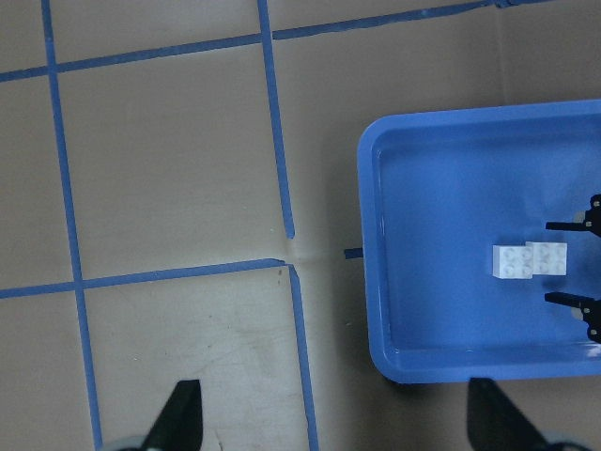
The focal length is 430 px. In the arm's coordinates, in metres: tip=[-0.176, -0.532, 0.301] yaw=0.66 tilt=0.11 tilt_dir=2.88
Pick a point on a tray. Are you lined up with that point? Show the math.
Tray: pixel (455, 183)
Going straight down, the gripper lands at: (334, 275)
Gap right in the image ≈ 0.127 m
Gap up in the image ≈ 0.097 m
Image right, in the arm's axes = (cos(yaw), sin(yaw)) = (cos(0.66), sin(0.66)) = (0.790, 0.613)
Image up, in the arm's axes = (-sin(yaw), cos(yaw)) = (-0.613, 0.790)
Move = gap right × image right + gap up × image up = 0.127 × (0.790, 0.613) + 0.097 × (-0.613, 0.790) = (0.041, 0.154) m
Target = tip + move = (-0.176, -0.532) + (0.041, 0.154) = (-0.135, -0.378) m
Length of the move = √(0.041² + 0.154²) = 0.159 m
Lined up (within 0.02 m)? 0.159 ≥ 0.02, so no
